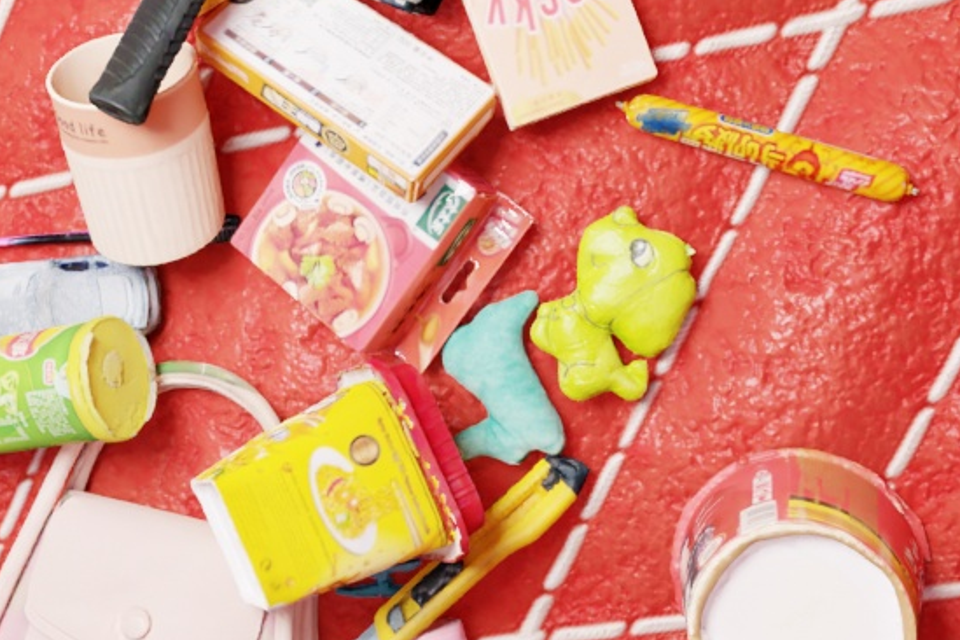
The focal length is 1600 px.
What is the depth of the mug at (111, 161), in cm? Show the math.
Endpoints: (112, 34), (163, 263)
Physical size ≈ 13.3 cm
Size in the image = √((163 - 112)² + (263 - 34)²) = 235 px
Distance from the camera = focal length × physical size / size in the image = 1600 × 13.3 / 235 = 90.6 cm
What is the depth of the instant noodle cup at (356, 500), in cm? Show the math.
Endpoints: (221, 548), (452, 441)
Physical size ≈ 13.7 cm
Size in the image = √((452 - 221)² + (548 - 441)²) = 255 px
Distance from the camera = focal length × physical size / size in the image = 1600 × 13.7 / 255 = 86.0 cm
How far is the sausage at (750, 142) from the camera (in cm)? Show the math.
Endpoints: (619, 106), (915, 189)
Physical size ≈ 16.5 cm
Size in the image = √((915 - 619)² + (189 - 106)²) = 307 px
Distance from the camera = focal length × physical size / size in the image = 1600 × 16.5 / 307 = 86.0 cm
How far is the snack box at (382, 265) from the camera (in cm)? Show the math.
Endpoints: (277, 170), (474, 306)
Physical size ≈ 13.3 cm
Size in the image = √((474 - 277)² + (306 - 170)²) = 239 px
Distance from the camera = focal length × physical size / size in the image = 1600 × 13.3 / 239 = 89.0 cm
